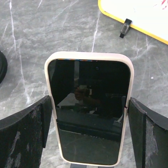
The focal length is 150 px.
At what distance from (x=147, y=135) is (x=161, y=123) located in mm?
14

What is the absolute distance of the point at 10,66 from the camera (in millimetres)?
319

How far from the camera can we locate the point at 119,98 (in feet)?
0.436

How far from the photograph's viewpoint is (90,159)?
0.182 m

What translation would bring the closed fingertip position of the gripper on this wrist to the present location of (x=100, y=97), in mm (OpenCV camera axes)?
(8, -6, -13)

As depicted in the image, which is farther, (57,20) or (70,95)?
(57,20)

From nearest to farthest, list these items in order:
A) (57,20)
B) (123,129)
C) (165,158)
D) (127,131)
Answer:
(165,158)
(123,129)
(127,131)
(57,20)

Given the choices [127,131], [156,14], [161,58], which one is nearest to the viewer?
[127,131]

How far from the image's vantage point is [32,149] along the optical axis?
0.101m

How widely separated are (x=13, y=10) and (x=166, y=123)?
0.412 metres

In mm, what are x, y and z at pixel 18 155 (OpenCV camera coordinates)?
(-35, 38, 84)

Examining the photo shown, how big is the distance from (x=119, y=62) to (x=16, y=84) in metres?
0.242

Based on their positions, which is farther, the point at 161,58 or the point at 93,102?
the point at 161,58

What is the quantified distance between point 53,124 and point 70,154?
0.322 ft

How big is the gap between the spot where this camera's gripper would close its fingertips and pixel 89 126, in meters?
0.026

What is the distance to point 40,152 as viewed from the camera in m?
0.114

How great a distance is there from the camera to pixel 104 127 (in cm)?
15.3

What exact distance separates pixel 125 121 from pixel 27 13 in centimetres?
34.9

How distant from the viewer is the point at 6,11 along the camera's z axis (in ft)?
1.228

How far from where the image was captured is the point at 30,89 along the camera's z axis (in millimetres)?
298

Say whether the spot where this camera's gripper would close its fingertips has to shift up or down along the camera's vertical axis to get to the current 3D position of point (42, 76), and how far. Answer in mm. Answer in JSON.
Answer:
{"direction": "up", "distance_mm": 33}

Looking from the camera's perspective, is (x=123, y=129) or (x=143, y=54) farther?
(x=143, y=54)

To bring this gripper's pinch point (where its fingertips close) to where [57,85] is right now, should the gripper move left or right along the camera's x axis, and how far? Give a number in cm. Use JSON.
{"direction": "left", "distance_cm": 3.1}

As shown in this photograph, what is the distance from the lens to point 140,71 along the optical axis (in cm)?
30.1

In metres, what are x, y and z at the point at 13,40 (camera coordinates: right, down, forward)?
(-0.153, -0.095, 0.342)

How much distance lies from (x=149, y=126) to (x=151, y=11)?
0.918 ft

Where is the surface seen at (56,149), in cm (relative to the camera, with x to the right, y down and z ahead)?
(-4.6, 10.9, 25.6)
